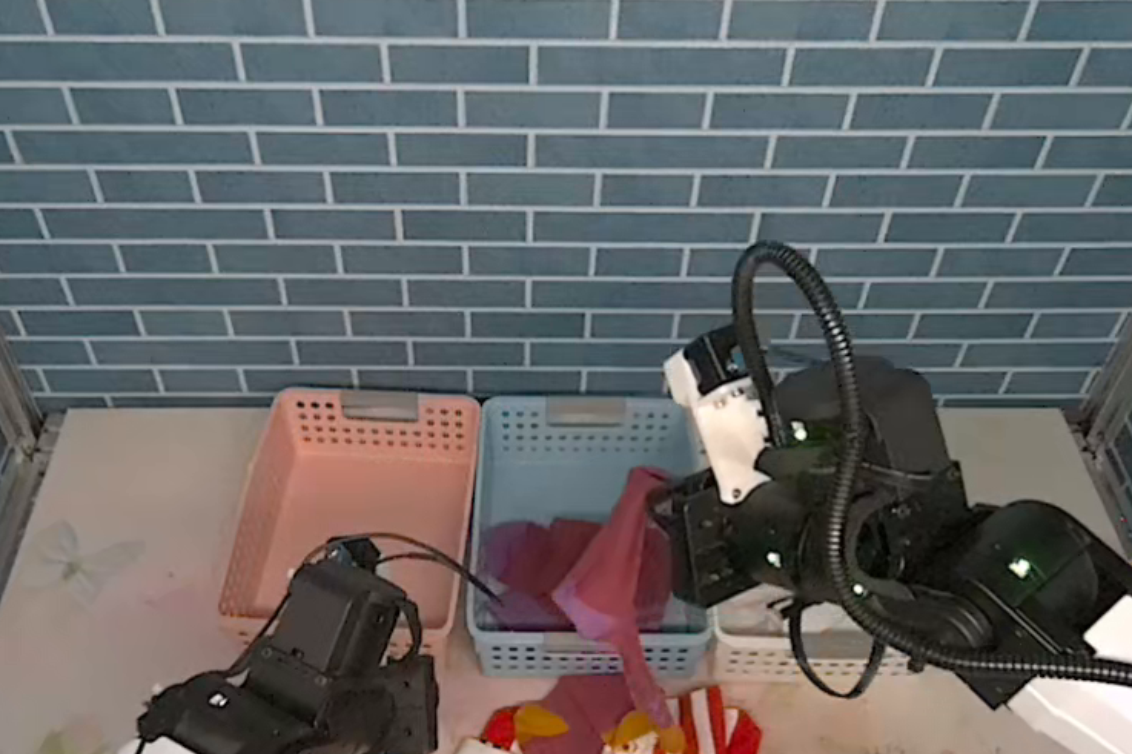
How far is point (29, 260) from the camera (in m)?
1.108
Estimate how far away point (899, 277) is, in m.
1.128
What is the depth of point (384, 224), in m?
1.077
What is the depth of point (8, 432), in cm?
124.3
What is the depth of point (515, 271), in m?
1.118
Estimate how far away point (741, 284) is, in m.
0.542
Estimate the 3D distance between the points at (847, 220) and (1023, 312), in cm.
23.4
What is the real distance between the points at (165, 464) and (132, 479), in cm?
3.7
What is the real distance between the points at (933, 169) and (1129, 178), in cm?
19.1
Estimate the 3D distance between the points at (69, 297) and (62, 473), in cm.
18.7
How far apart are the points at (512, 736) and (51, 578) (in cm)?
48.4
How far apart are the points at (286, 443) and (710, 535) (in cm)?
66.4
